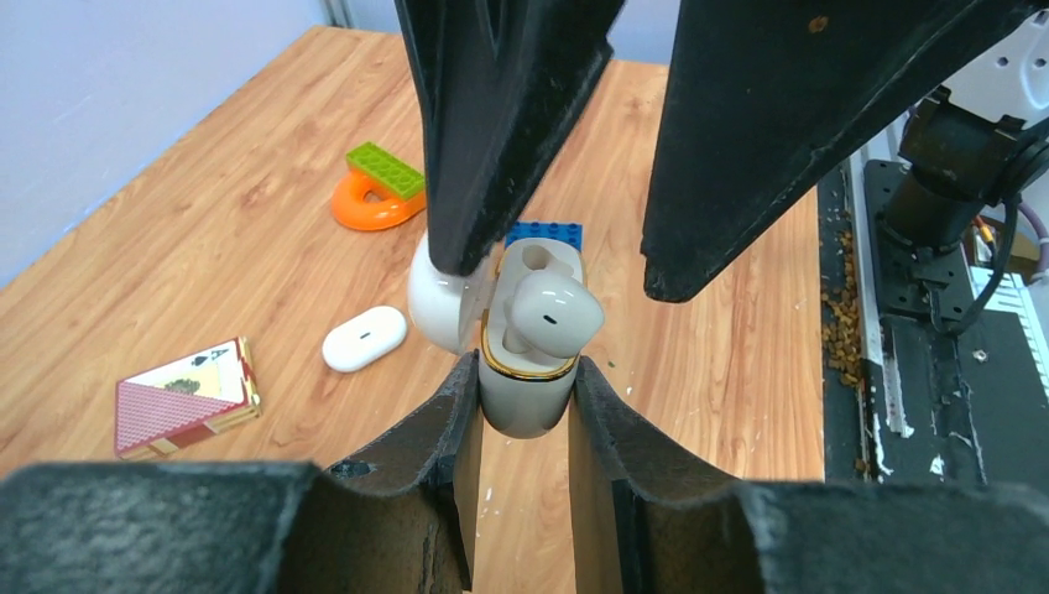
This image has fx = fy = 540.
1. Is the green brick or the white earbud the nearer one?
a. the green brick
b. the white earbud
b.
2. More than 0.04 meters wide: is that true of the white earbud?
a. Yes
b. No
b.
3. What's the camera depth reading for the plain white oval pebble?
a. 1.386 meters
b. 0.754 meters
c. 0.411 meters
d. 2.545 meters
c.
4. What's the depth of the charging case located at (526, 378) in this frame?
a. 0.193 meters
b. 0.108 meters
b.
